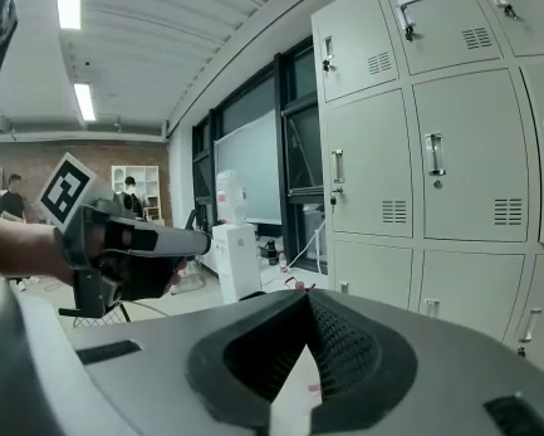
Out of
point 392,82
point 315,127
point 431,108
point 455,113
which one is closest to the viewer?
point 455,113

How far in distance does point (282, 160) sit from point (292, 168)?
5.08 inches

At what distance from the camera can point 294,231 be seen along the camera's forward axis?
1875 mm

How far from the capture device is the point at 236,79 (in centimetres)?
218.2

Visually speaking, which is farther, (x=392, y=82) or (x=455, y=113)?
(x=392, y=82)

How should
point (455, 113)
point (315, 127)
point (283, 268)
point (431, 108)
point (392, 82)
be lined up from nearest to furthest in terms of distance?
1. point (455, 113)
2. point (431, 108)
3. point (392, 82)
4. point (315, 127)
5. point (283, 268)

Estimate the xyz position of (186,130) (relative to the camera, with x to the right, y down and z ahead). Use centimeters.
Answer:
(-184.7, -178.2, 365.9)

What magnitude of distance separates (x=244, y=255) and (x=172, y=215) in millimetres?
3384

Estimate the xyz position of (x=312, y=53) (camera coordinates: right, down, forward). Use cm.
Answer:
(33.7, -165.9, 146.6)

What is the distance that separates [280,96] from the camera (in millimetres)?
1682

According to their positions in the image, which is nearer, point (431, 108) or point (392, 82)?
point (431, 108)

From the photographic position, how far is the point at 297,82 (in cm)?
167.1

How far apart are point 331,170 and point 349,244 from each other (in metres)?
0.258

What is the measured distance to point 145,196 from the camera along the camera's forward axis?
4.012 metres

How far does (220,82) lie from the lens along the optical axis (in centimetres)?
225.1

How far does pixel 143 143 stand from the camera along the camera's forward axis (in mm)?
3912

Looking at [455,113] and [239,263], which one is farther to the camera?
[239,263]

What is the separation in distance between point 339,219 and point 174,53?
9.275ft

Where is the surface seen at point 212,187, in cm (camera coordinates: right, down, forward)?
(-99.0, -48.8, 313.3)

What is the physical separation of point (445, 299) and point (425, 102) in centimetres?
54.3

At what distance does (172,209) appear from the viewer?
4.258 meters

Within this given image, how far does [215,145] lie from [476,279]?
340.4cm

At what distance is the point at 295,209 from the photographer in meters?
1.862
